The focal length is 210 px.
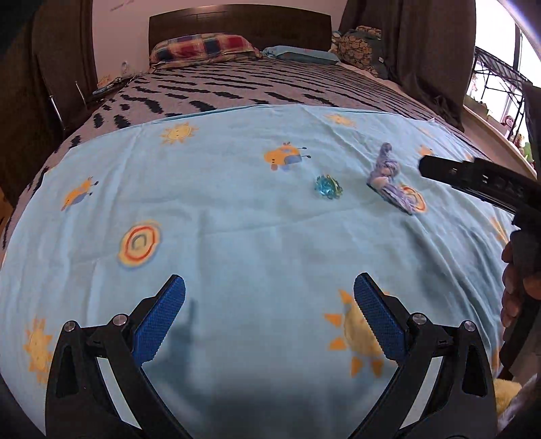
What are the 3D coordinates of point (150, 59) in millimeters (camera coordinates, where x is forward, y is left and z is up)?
(815, 719, 945)

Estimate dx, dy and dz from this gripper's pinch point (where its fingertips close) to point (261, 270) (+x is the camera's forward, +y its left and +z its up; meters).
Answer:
(0.015, 0.006, -0.003)

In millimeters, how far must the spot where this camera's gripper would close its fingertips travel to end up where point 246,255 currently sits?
30

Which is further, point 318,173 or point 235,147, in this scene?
point 235,147

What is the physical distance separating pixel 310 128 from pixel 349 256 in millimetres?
229

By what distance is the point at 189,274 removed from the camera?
0.139m

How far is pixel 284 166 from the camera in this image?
232mm

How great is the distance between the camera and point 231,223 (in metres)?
0.173

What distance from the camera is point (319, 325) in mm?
119

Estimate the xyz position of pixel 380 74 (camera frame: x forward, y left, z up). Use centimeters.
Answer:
(107.3, -78.0, 102.8)

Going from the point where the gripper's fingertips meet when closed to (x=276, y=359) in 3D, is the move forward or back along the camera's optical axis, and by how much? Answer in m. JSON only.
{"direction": "back", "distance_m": 0.027}

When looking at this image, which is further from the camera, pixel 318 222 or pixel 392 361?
pixel 318 222

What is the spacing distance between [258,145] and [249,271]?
17.7cm

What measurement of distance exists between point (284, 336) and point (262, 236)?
79mm

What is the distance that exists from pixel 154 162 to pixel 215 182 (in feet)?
0.341

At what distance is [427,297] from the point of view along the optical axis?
4.99 inches

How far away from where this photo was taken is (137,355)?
51 millimetres

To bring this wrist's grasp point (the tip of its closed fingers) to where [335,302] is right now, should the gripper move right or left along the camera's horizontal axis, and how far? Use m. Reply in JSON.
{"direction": "right", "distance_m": 0.045}

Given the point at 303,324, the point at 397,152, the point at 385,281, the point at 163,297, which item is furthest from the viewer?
the point at 397,152

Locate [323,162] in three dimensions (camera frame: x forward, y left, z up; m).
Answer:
(0.241, -0.064, 0.066)

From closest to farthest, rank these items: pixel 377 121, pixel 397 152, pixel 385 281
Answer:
pixel 385 281 < pixel 397 152 < pixel 377 121

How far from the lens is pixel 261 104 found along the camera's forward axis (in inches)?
14.54

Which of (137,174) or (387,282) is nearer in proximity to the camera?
(387,282)

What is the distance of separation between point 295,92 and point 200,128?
0.299 metres

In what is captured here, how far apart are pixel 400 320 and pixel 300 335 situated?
2.71 inches

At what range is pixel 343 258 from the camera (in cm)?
15.5

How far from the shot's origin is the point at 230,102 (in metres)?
0.390
